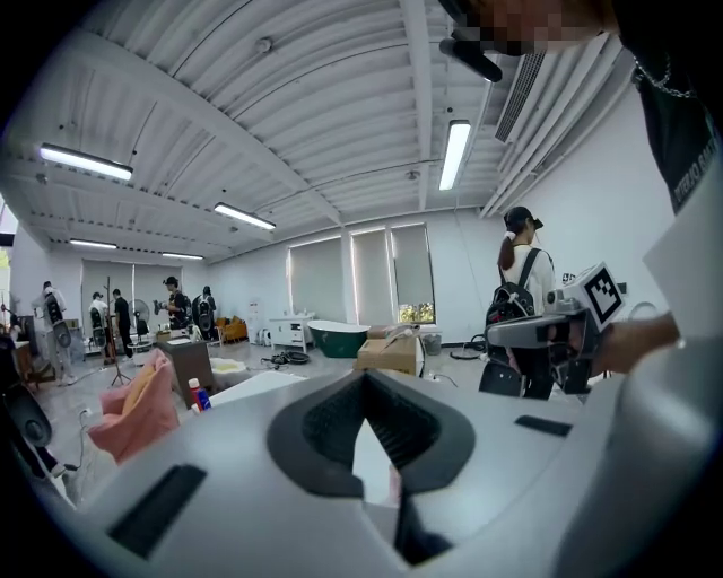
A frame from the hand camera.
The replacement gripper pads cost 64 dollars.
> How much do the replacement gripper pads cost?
They cost 64 dollars.
> The green tub near (x=339, y=336) is how far from the camera? Roughly is fine. Write numbers in words.
Three hundred two centimetres.
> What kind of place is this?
A large indoor room with white walls
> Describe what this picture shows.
A fisheye view past a gripper shows a large white room with several people standing around, some wearing backpacks, along with a dark green tub, cardboard boxes and a pink cloth item.
> Determine whether the surface at (x=351, y=313) is positioned farther from the camera than the surface at (x=452, y=339).
Yes.
> Checking: how far is the surface at (x=452, y=339) from the green tub near (x=339, y=336)? Roughly is fine. Write numbers in words.
Two hundred twenty-five centimetres.
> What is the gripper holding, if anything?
Nothing that can be seen
> Of the surface at (x=207, y=268) and the surface at (x=251, y=212), which lies nearer to the camera?
The surface at (x=251, y=212).
